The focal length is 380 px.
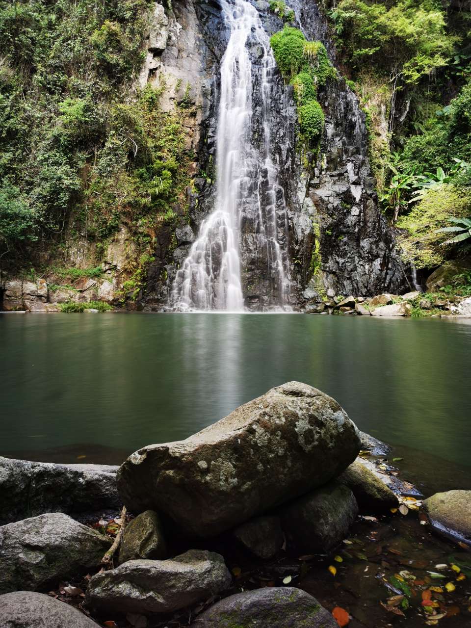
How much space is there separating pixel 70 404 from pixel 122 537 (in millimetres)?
3276

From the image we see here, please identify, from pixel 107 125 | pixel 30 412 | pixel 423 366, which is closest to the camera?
pixel 30 412

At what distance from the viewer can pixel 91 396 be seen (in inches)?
214

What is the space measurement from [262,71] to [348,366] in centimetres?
2507

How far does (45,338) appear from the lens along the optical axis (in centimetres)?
1066

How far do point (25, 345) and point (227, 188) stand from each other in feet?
56.5

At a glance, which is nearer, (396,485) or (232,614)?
(232,614)

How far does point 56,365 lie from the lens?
24.5 feet

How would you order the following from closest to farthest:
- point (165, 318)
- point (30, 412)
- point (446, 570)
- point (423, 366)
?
point (446, 570)
point (30, 412)
point (423, 366)
point (165, 318)

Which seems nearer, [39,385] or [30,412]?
[30,412]

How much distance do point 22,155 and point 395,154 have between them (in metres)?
23.7

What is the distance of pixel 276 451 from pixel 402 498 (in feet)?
3.73

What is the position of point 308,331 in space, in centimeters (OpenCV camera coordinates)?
(240, 57, 1266)

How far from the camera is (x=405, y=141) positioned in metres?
28.7

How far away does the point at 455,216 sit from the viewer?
20.7 metres

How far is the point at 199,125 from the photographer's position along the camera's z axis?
78.8 feet

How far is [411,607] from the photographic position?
1.79 meters

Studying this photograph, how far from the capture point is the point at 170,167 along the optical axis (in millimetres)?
22891

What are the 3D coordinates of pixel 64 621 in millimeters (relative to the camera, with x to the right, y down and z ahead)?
(-673, 1209, 1511)

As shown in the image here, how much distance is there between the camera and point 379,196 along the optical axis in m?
25.8

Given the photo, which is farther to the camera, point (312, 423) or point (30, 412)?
point (30, 412)

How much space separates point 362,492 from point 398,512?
9.6 inches

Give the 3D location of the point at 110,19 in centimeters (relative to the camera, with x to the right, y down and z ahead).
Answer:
(-769, -1803, 2359)
